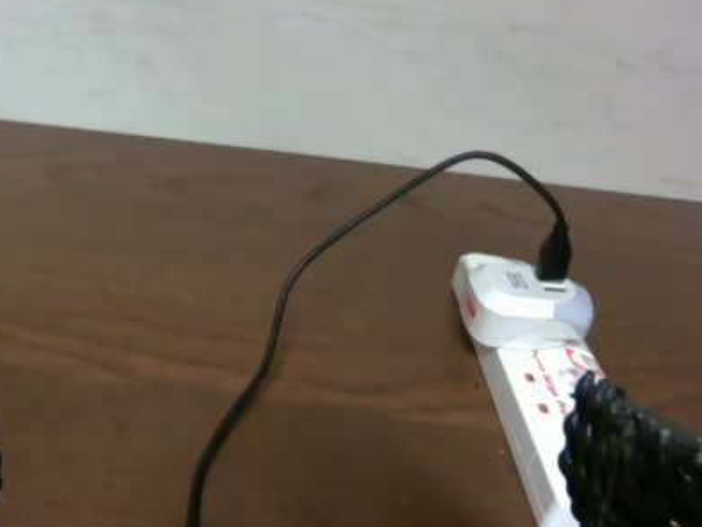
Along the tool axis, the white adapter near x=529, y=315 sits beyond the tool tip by 8.2 inches.
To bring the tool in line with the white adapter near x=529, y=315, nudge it right.
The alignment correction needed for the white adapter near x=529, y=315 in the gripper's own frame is 5.8 inches right and 4.0 inches down.
